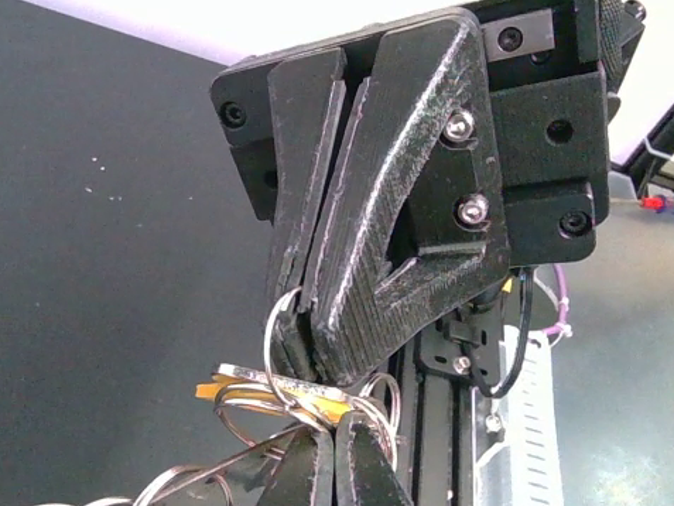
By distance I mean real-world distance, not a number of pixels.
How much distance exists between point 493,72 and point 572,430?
0.387m

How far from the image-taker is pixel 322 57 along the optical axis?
0.132 meters

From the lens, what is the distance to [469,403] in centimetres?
43.5

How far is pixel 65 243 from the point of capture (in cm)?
43.1

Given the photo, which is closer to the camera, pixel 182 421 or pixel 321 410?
pixel 321 410

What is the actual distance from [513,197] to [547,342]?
0.391 m

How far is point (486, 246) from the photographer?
5.30 inches

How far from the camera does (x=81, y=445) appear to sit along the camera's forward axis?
337 millimetres

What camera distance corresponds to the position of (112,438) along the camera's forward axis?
345 mm

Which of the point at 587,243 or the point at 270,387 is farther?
the point at 587,243

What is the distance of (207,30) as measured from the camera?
0.702 m

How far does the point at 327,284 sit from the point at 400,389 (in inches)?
14.05

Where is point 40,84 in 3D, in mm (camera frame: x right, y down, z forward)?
(-296, -168, 548)

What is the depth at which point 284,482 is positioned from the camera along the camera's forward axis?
6.9cm

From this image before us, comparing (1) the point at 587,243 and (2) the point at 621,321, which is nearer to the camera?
(1) the point at 587,243

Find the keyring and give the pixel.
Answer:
(276,328)

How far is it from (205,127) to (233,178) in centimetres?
7.9

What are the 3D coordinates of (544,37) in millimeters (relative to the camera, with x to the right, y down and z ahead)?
(50, -52, 135)
